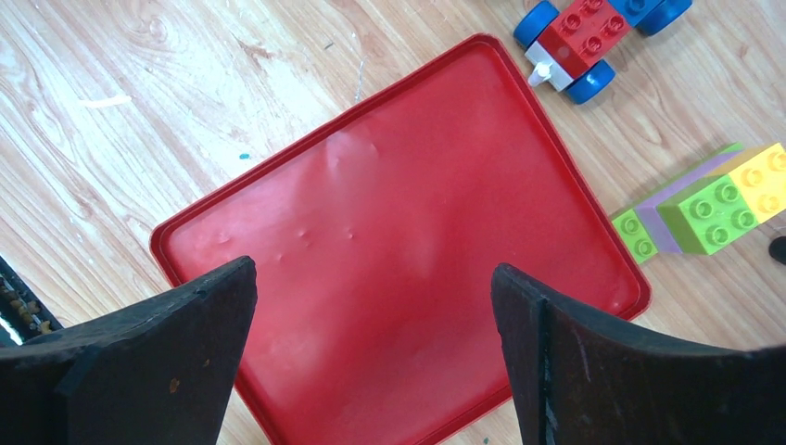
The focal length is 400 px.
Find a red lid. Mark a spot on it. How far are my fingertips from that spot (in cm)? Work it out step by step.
Where the fingertips would meet: at (373, 268), depth ≈ 14.9 cm
Red lid: at (429, 190), depth ≈ 25.0 cm
Ahead = object depth − fingertip depth = 25.0 − 14.9 = 10.1 cm
Right of the fingertips ≈ 3.1 cm
Down from the fingertips ≈ -3.7 cm
Straight-line distance = √(ahead² + right² + down²) = √(10.1² + 3.1² + (-3.7)²) = 11.2 cm
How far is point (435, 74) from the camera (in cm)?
25.1
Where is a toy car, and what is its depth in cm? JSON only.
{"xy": [565, 39], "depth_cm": 20.9}
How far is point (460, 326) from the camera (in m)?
0.248
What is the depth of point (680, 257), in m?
0.253
